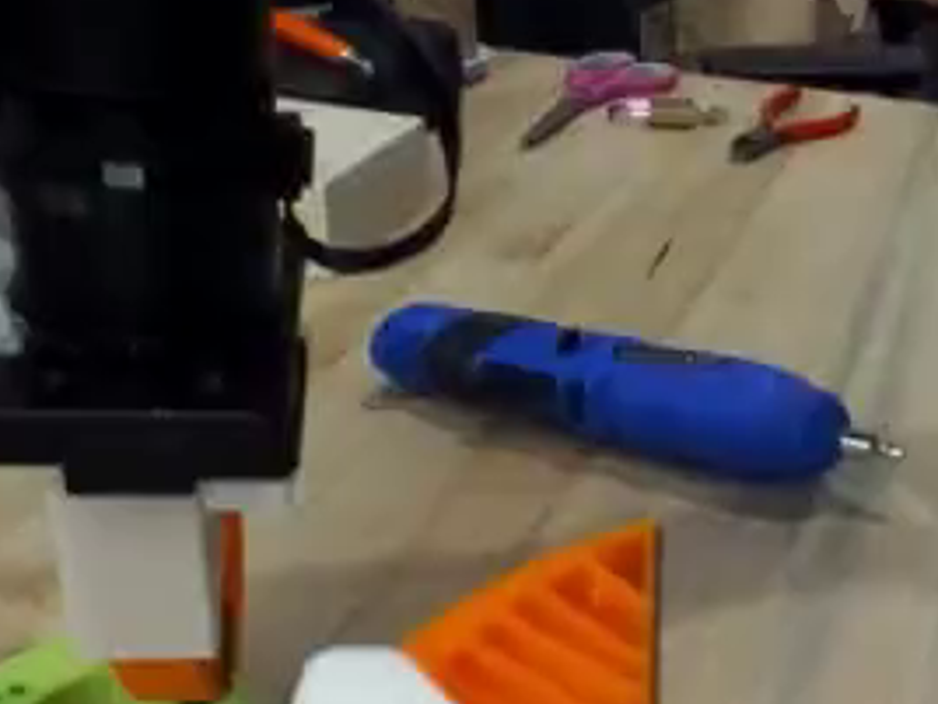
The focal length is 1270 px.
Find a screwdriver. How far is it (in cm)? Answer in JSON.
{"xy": [715, 411], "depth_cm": 48.6}
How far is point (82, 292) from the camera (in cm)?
26.1
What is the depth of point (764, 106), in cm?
89.2
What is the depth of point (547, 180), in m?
0.783
